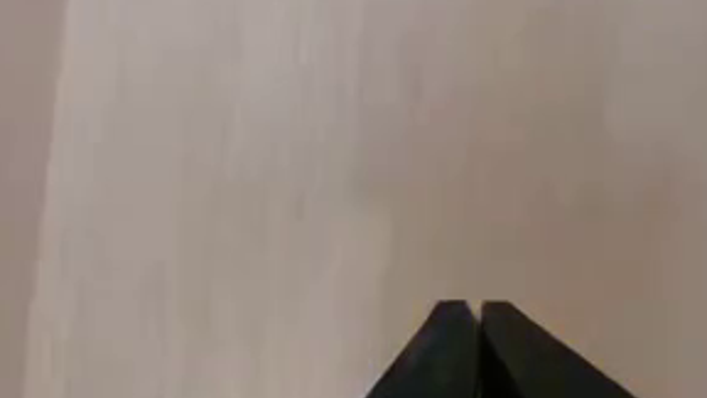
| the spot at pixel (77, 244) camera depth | 211 millimetres |
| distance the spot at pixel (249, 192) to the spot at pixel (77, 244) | 48 millimetres |
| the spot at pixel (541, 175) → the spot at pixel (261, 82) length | 75 millimetres |
